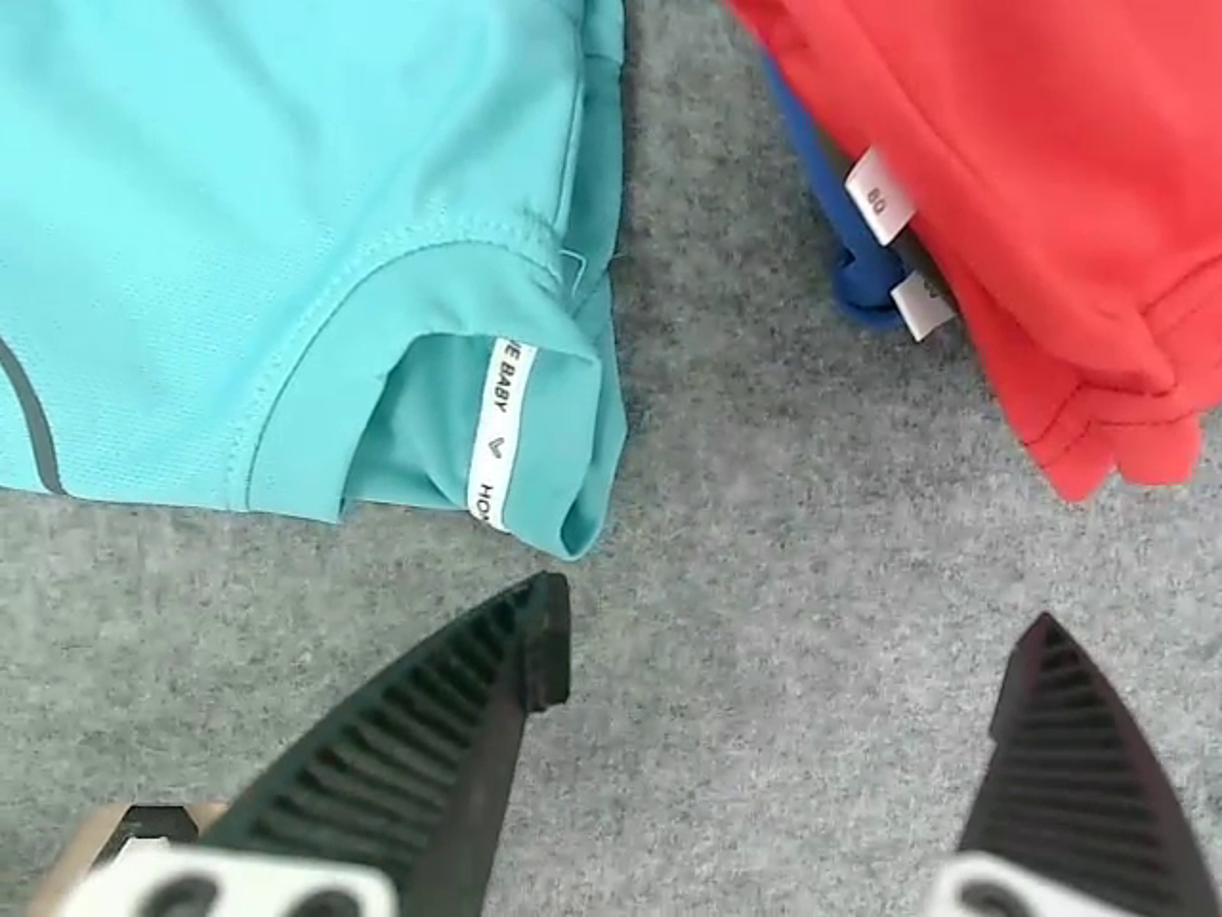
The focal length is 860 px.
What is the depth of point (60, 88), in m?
0.189
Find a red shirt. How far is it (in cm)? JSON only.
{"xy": [1032, 174], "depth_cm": 15.4}
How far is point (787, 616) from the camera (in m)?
0.241
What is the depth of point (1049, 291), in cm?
15.3
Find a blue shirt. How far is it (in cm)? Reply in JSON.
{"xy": [852, 277], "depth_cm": 20.0}
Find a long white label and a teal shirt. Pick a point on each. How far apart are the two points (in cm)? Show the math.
Long white label: pixel (491, 434), depth ~ 19.7 cm
Teal shirt: pixel (231, 228), depth ~ 19.9 cm
Offset across the image ~ 7.6 cm
Depth offset = 19.9 - 19.7 = 0.2 cm
Straight-line distance = sqrt(offset across the image**2 + depth offset**2) = sqrt(7.6**2 + 0.2**2) = 7.6 cm
